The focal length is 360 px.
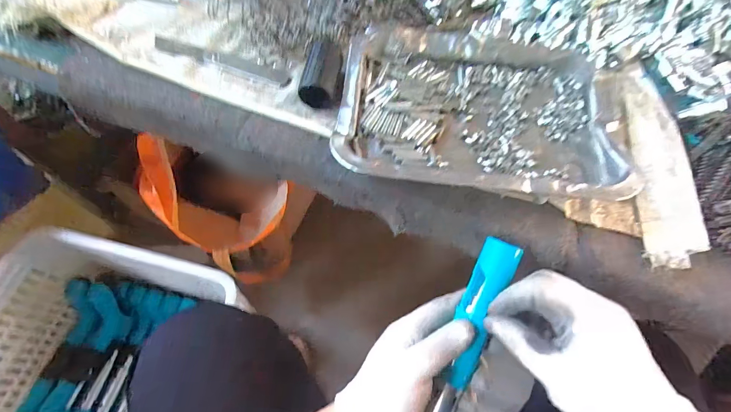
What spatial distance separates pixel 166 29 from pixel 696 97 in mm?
571

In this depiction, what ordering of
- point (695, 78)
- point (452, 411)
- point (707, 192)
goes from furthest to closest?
point (695, 78), point (707, 192), point (452, 411)

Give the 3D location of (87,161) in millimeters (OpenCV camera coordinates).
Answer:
(-584, -93, 756)

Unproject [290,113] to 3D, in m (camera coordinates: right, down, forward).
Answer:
(-0.072, -0.088, 0.344)

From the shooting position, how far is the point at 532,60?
0.383 metres

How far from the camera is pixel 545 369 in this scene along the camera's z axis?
0.238m

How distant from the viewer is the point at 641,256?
0.295 m

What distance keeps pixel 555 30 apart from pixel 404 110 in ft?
0.696

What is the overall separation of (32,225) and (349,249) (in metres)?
0.656

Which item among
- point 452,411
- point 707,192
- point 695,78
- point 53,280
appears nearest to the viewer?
point 452,411

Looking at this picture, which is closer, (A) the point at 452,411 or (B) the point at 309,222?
(A) the point at 452,411

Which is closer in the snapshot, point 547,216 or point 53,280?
point 547,216

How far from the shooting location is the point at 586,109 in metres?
0.347

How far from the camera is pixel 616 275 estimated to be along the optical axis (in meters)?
0.290

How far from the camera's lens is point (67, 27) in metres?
0.358

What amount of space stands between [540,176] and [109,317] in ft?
2.602

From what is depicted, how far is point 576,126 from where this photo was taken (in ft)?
1.125

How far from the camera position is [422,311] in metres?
0.306

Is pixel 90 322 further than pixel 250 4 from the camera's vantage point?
Yes

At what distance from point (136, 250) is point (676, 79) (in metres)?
0.766

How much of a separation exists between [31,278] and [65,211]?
7.29 inches

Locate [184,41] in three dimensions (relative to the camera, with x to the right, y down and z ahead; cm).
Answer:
(-19.1, -17.3, 38.0)

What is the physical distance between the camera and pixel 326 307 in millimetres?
915
